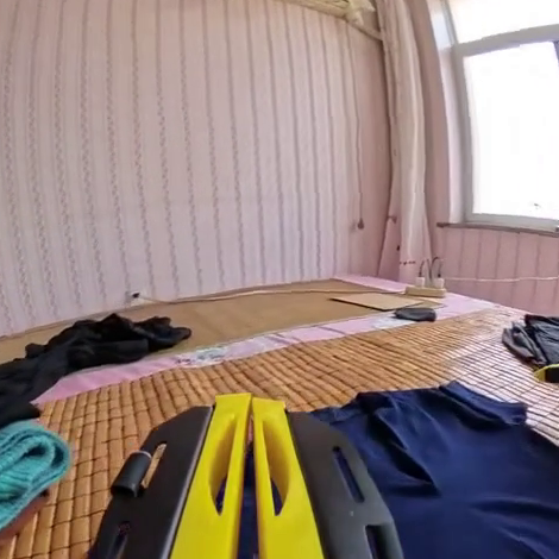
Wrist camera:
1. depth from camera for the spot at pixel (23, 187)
157.3 centimeters or so.
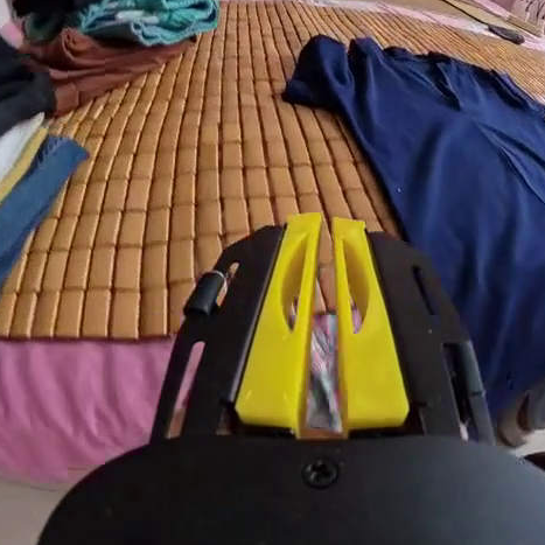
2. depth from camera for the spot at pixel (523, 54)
80.0 centimeters or so.
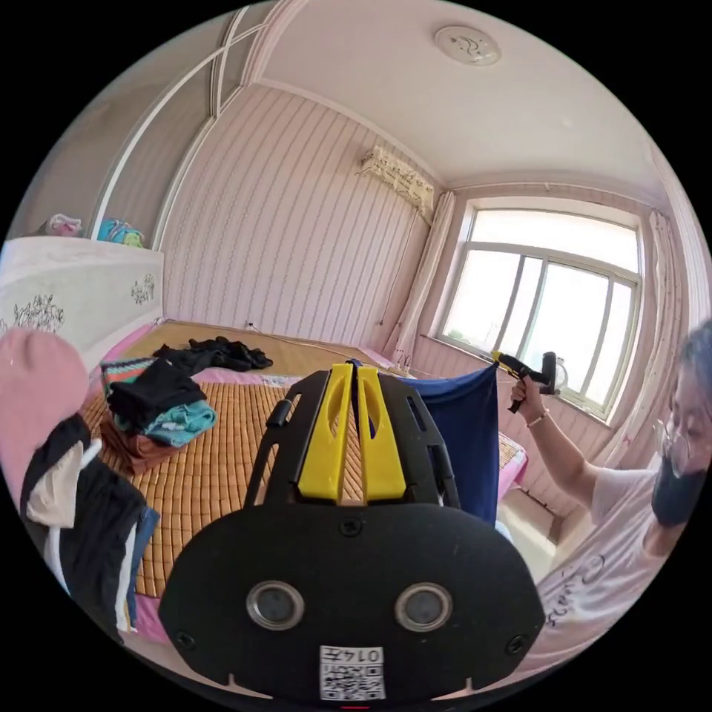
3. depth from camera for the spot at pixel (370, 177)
201.9 centimeters or so.
